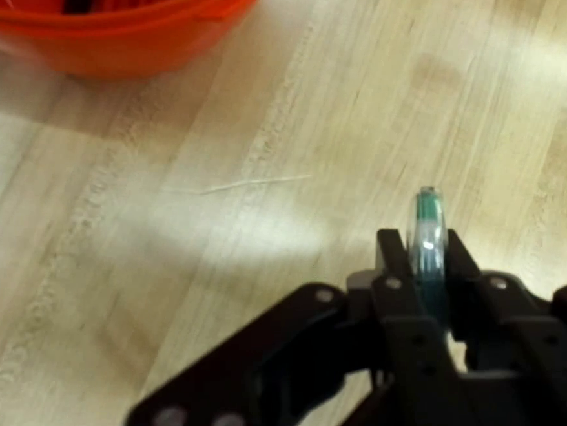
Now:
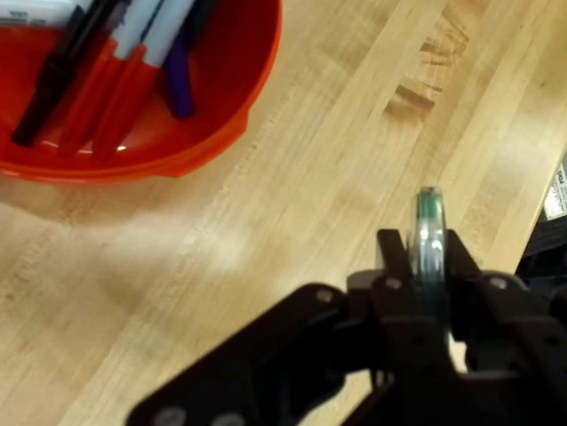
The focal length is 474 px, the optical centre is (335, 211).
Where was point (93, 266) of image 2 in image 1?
[164, 181]
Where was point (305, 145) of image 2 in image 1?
[367, 18]
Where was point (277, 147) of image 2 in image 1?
[336, 25]
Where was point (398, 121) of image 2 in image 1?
out of view
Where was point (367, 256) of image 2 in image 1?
[463, 133]
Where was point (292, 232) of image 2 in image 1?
[370, 118]
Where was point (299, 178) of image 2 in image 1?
[367, 56]
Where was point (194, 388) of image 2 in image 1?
on the gripper
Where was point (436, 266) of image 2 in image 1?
on the gripper
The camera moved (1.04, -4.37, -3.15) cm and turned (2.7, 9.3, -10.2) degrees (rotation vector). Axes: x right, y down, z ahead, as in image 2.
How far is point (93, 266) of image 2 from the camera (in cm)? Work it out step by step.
In image 1: (164, 181)
Lens distortion: small
Corrected for the turn = (164, 181) rotated by (-2.7, -9.3, 10.2) degrees = (79, 163)
Parallax in y = 163 - 266 = -103 px
Pixels from centre = 163 - 211 = -48 px
Depth = (focal length * move down - pixels from centre * move ahead) / parallax = (474 * (-4.37) - (-48) * (-3.15)) / (-103) = (-2071.38 - 151.2) / (-103) = -2222.58 / (-103) = 21.6 cm
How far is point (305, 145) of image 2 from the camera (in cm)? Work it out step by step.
In image 1: (367, 18)
Lens distortion: small
Corrected for the turn = (367, 18) rotated by (-2.7, -9.3, 10.2) degrees = (321, 46)
Parallax in y = 46 - 145 = -99 px
Pixels from centre = 46 - 211 = -165 px
Depth = (focal length * move down - pixels from centre * move ahead) / parallax = (474 * (-4.37) - (-165) * (-3.15)) / (-99) = (-2071.38 - 519.75) / (-99) = -2591.13 / (-99) = 26.2 cm
